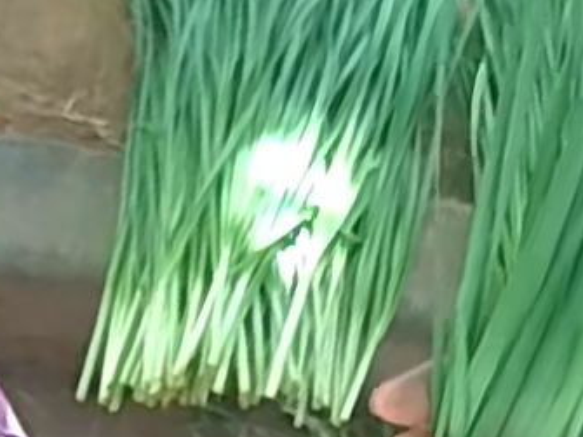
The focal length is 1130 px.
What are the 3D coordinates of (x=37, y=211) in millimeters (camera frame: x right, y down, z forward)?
(-156, -4, 723)

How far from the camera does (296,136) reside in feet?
2.186

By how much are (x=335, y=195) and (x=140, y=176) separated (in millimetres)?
122

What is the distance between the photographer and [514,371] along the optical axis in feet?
1.013

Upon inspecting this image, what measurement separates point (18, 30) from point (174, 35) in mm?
146

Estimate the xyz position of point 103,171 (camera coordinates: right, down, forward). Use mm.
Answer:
(-119, -30, 743)

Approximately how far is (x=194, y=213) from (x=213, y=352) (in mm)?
82

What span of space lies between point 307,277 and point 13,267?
0.193 meters

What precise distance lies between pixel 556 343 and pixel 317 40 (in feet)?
1.425

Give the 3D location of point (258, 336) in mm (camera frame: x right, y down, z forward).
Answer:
(-17, 64, 619)

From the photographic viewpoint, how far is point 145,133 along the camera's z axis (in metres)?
0.714

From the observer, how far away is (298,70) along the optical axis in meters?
0.691

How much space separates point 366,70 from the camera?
0.718m

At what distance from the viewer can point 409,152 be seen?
715 mm

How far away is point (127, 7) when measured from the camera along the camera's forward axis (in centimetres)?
81.2

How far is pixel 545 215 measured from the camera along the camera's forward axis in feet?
1.006

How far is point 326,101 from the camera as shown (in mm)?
690

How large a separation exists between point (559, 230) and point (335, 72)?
0.412 m
